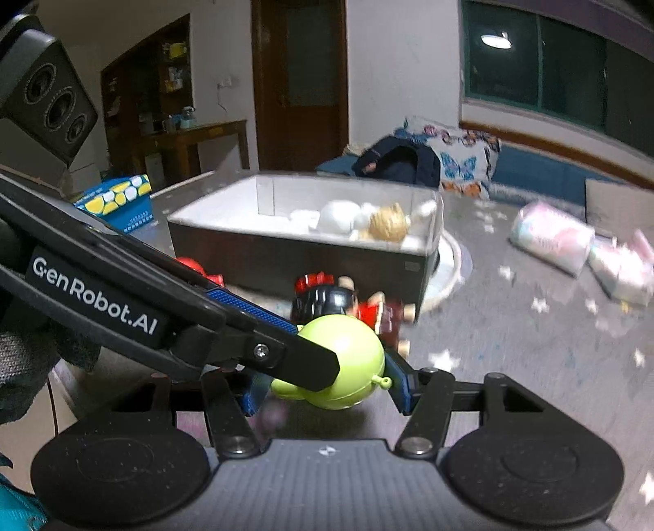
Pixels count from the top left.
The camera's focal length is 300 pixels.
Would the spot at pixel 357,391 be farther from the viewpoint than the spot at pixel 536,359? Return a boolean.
False

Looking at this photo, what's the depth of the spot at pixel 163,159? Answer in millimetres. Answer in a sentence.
I'd say 3558 mm.

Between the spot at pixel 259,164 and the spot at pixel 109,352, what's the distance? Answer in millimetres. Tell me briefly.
Straight line: 2557 mm.

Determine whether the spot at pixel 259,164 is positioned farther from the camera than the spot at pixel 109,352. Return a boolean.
True

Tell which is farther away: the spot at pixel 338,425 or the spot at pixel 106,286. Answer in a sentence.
It's the spot at pixel 338,425.

